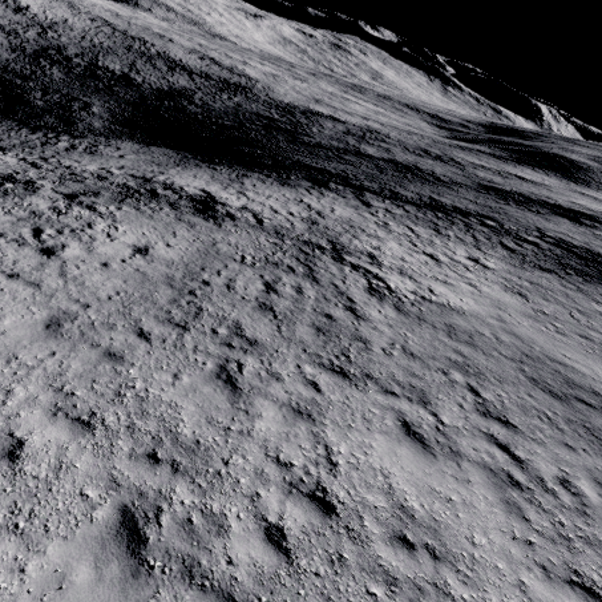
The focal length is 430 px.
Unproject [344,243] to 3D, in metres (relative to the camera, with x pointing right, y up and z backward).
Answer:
(2.22, 2.89, -22.19)

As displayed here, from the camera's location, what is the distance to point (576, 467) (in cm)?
920

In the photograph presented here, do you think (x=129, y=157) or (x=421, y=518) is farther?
(x=129, y=157)

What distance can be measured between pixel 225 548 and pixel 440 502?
386 centimetres

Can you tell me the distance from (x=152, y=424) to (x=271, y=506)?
2570 mm

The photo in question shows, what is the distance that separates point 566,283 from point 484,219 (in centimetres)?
1245

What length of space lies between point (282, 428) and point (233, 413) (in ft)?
3.26

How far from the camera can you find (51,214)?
1714 centimetres

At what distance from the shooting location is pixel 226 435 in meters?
7.48

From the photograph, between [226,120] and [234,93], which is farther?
[234,93]

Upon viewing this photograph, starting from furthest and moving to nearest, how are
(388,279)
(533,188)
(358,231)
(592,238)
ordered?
(533,188) > (592,238) > (358,231) > (388,279)

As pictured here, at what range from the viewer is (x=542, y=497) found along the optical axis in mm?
8048

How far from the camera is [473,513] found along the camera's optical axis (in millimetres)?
7217

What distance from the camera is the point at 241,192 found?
30.3m

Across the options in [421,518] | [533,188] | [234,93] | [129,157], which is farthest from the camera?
[234,93]

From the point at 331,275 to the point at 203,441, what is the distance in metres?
11.0

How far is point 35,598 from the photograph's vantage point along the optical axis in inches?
172

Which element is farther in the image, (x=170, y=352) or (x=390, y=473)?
(x=170, y=352)

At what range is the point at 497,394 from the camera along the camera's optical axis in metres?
11.4

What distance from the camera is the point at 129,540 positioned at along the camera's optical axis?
526 cm

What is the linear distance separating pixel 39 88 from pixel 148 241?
54.9 m

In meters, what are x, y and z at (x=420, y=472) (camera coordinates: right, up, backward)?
(2.23, -3.22, -7.84)

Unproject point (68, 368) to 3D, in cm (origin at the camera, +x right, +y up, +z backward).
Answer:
(-457, -134, -812)
